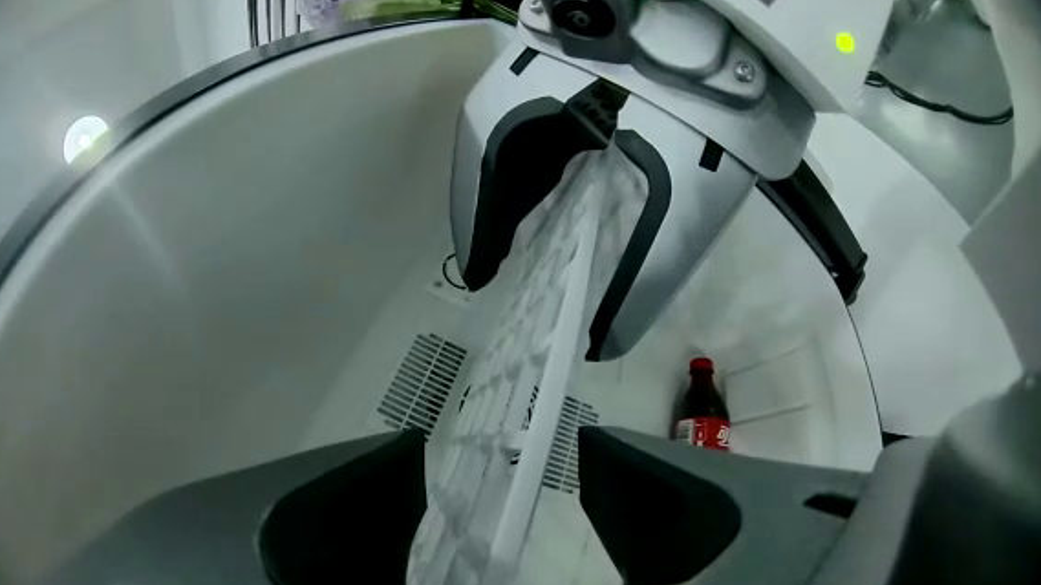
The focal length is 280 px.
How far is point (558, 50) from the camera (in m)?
0.07
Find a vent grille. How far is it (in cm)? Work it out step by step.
Position in the image: (419, 377)
Opposite edges: (395, 372), (446, 397)
Size in pixels = sqrt((446 - 395)^2 + (397 - 372)^2) = 57 px
Real size: about 4.8 cm
Depth = focal length * real size / size in pixels = 280 * 4.8 / 57 = 23.6 cm
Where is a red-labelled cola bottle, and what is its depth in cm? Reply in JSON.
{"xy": [705, 408], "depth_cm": 25.5}
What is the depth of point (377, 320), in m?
0.23
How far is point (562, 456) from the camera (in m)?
0.23
